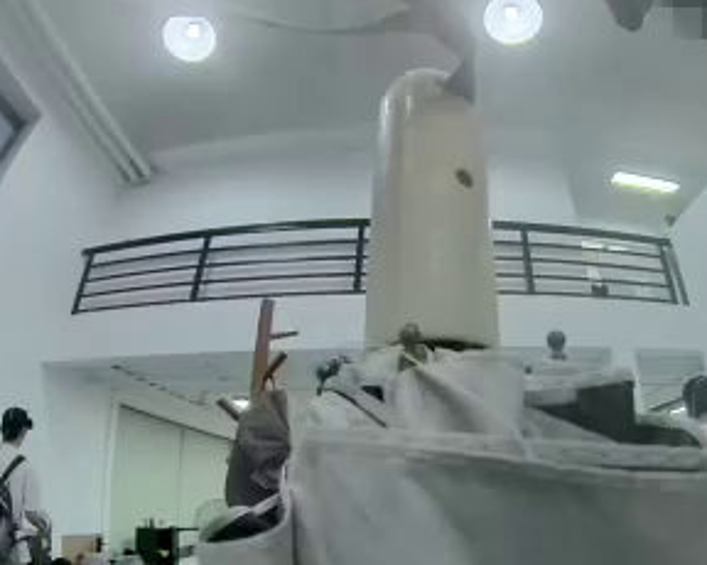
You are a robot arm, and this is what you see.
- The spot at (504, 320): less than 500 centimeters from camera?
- Yes
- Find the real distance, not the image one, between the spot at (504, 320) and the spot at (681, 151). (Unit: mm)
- 3089 millimeters
